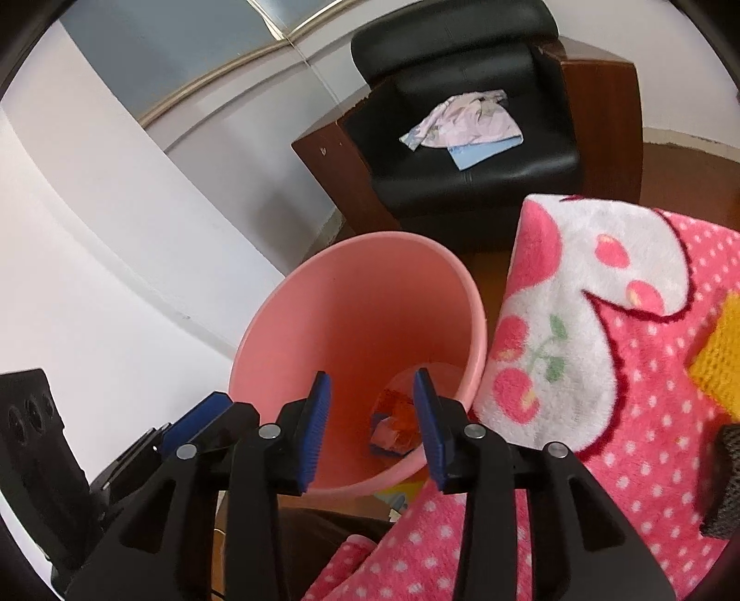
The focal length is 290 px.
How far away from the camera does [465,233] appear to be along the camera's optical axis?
2.386 feet

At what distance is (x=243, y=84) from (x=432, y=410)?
50.96 inches

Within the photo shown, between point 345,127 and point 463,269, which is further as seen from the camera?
point 345,127

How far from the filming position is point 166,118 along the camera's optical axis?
2.003 feet

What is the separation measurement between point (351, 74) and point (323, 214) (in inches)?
29.68

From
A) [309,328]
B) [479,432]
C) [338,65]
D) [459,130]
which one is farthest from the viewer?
[338,65]

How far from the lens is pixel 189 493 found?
0.048 metres

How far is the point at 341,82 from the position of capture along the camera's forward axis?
111.1 centimetres

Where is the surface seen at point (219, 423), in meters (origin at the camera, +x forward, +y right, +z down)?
(0.097, -0.061, 0.048)

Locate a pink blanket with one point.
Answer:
[624, 370]

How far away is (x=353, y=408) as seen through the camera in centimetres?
34.9

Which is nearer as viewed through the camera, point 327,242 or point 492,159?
point 492,159

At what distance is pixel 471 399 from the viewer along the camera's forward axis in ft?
0.450

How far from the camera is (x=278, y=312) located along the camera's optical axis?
283 millimetres

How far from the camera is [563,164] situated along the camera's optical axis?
1.462 ft

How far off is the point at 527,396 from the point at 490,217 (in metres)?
0.605

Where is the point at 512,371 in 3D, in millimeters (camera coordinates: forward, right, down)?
(151, 85, 40)

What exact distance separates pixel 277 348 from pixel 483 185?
542mm
